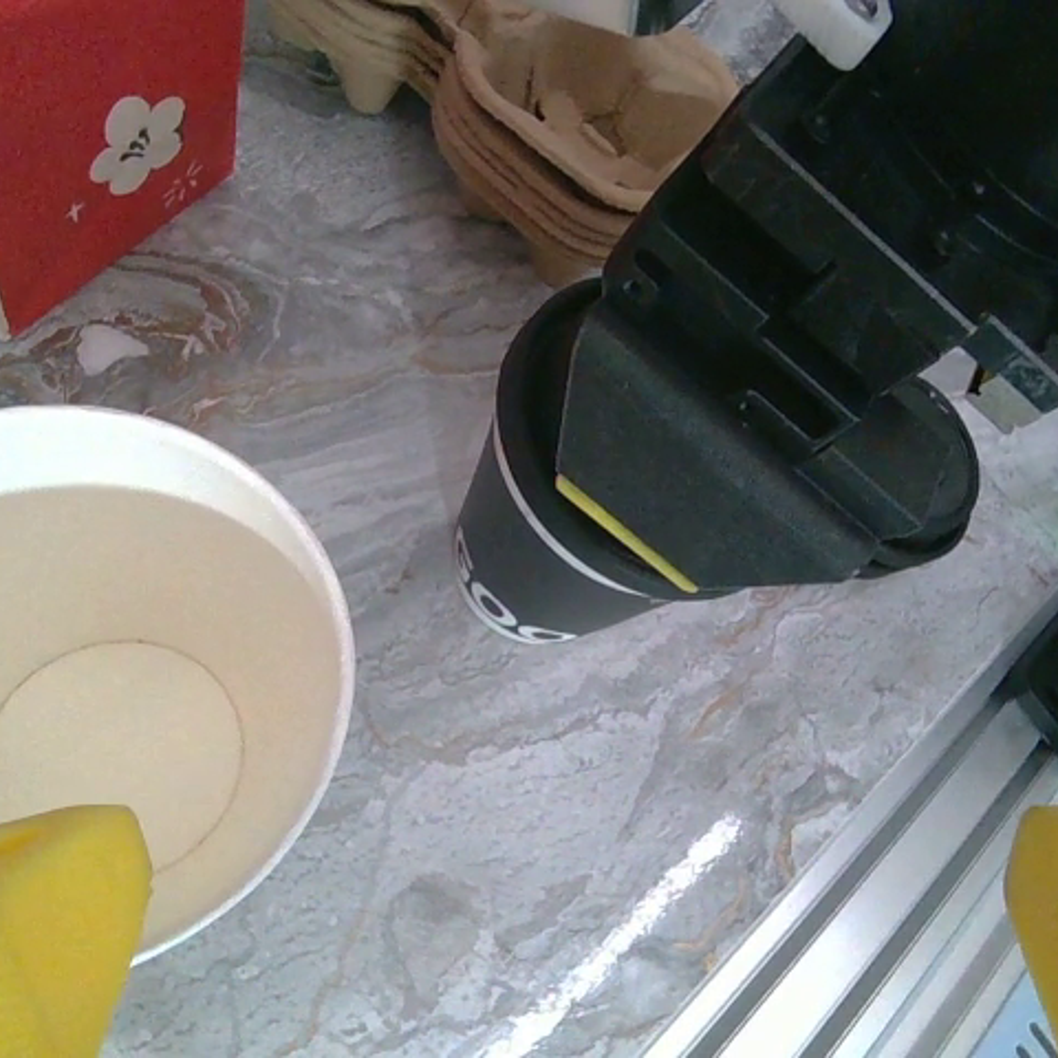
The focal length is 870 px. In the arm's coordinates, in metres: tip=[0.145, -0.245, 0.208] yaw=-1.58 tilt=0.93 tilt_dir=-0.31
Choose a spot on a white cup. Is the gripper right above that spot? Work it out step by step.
White cup: pixel (71, 554)
Spot straight below the gripper: (344, 897)
Gap right in the picture ≈ -0.075 m
Gap up in the picture ≈ 0.062 m
Picture right, in the arm's axes = (cos(yaw), sin(yaw)) = (cos(-1.58), sin(-1.58)) = (-0.009, -1.000)
Picture up, in the arm's axes = (-sin(yaw), cos(yaw)) = (1.000, -0.009)
Move = gap right × picture right + gap up × picture up = -0.075 × (-0.009, -1.000) + 0.062 × (1.000, -0.009) = (0.063, 0.074) m
New position = tip + move = (0.145, -0.245) + (0.063, 0.074) = (0.208, -0.171) m
Distance to move = √(0.063² + 0.074²) = 0.097 m
Lined up (within 0.02 m)? 0.097 ≥ 0.02, so no
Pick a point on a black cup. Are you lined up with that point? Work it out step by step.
Black cup: pixel (512, 541)
Spot straight below the gripper: (344, 897)
Gap right in the picture ≈ 0.023 m
Gap up in the picture ≈ 0.084 m
Picture right, in the arm's axes = (cos(yaw), sin(yaw)) = (cos(-1.58), sin(-1.58)) = (-0.009, -1.000)
Picture up, in the arm's axes = (-sin(yaw), cos(yaw)) = (1.000, -0.009)
Move = gap right × picture right + gap up × picture up = 0.023 × (-0.009, -1.000) + 0.084 × (1.000, -0.009) = (0.084, -0.024) m
New position = tip + move = (0.145, -0.245) + (0.084, -0.024) = (0.229, -0.269) m
Distance to move = √(0.084² + (-0.024)²) = 0.087 m
Lined up (within 0.02 m)? 0.087 ≥ 0.02, so no
